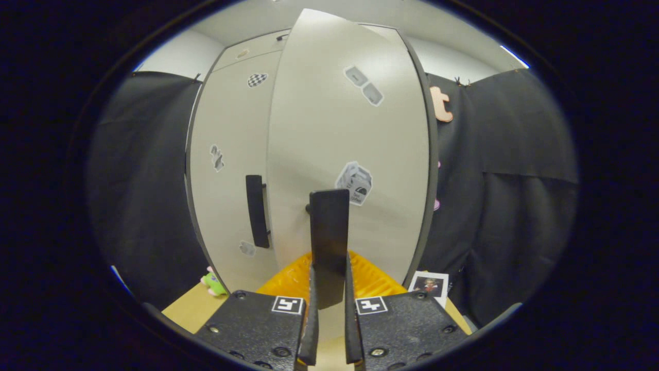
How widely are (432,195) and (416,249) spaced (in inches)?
4.82

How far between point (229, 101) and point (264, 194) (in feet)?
0.815

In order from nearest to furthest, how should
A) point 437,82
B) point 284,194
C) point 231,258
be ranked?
point 284,194 < point 231,258 < point 437,82

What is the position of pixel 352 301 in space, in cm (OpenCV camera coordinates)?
(1.2, 6.5, 6.6)

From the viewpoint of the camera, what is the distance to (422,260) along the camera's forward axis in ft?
2.761

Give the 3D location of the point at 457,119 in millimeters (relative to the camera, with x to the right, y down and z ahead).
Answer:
(782, -489, 704)

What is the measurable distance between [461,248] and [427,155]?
1059 millimetres

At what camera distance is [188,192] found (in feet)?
0.928

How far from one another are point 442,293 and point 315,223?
0.686 m

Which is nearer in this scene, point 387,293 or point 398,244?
point 387,293

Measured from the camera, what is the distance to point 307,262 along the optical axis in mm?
116

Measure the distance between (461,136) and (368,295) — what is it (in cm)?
109.2

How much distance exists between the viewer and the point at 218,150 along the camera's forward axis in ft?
0.895

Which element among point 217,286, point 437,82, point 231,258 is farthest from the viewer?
point 437,82

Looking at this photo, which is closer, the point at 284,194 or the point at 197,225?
the point at 284,194

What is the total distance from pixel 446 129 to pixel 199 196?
1144 mm

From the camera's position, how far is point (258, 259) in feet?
1.027

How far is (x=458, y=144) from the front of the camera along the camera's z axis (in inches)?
28.53

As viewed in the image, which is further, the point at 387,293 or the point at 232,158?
the point at 232,158

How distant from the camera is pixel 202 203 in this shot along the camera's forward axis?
0.296 m

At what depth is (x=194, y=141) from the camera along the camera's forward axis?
0.272 meters

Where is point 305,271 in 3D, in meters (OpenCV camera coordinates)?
(-0.018, 0.066, 0.104)

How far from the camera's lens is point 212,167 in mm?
279
